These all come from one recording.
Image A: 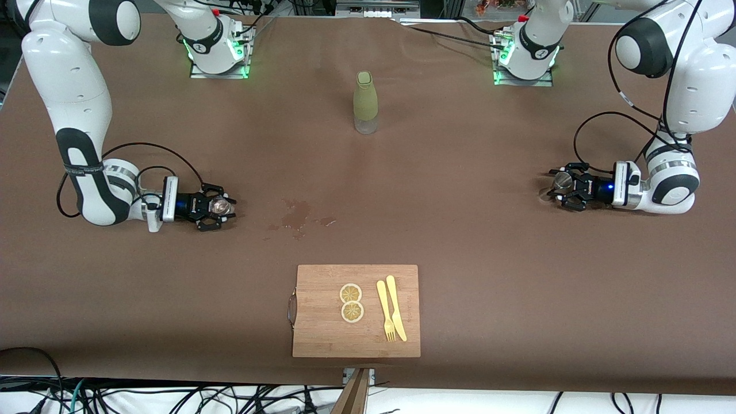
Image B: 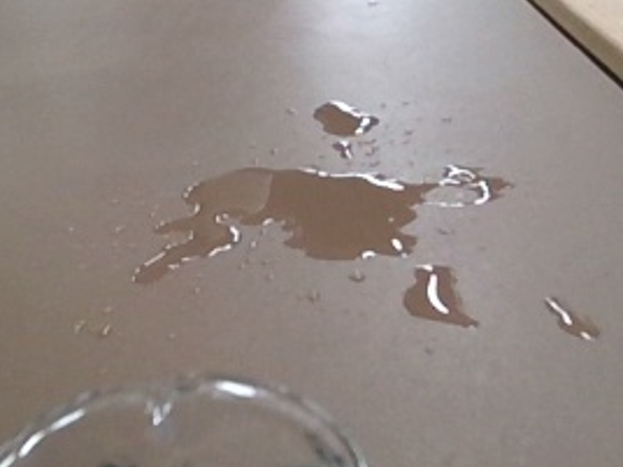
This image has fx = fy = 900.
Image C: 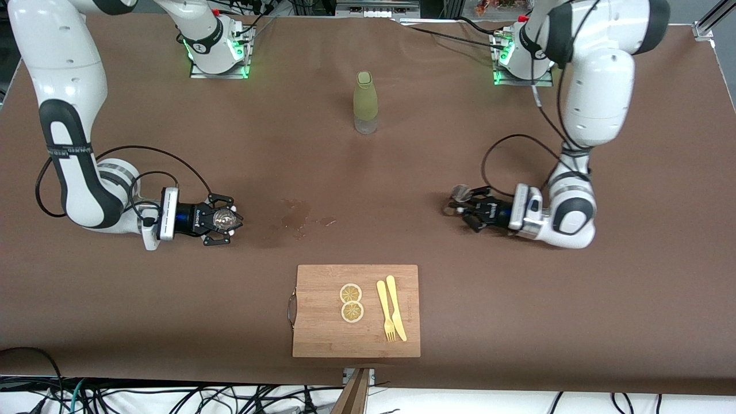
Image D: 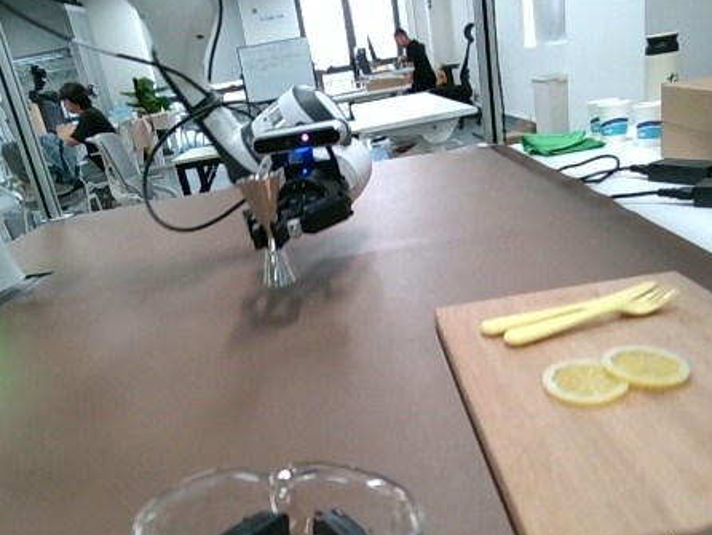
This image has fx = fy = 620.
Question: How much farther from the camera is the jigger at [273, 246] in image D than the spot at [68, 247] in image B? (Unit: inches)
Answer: 16.9 inches

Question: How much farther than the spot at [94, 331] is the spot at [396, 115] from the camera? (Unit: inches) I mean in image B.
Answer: 5.7 inches

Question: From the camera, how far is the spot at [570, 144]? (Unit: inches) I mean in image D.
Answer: 54.2 inches

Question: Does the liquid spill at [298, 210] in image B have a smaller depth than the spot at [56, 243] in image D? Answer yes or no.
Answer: yes

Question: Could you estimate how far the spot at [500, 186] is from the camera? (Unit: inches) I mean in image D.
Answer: 45.2 inches

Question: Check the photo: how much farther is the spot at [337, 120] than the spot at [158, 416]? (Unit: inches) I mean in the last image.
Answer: 9.9 inches

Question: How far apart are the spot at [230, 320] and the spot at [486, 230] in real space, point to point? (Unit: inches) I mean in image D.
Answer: 15.3 inches

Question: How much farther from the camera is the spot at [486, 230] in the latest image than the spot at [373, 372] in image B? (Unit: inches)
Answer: 25.8 inches

